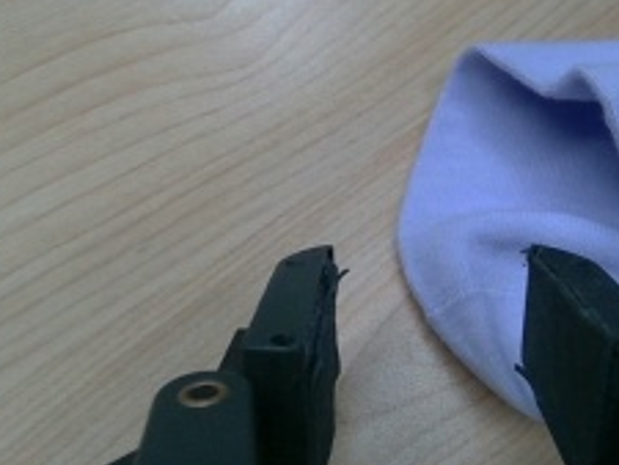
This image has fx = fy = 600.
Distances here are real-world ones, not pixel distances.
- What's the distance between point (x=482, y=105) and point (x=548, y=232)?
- My estimate is 4.6 centimetres.
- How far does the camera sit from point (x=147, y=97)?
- The depth is 16.8 centimetres.
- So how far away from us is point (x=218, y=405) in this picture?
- It's about 6.6 centimetres away.
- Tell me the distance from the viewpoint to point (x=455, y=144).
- Close to 14.8 centimetres.
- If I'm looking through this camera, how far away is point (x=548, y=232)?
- Its depth is about 11.9 centimetres.
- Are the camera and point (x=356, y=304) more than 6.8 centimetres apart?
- Yes.
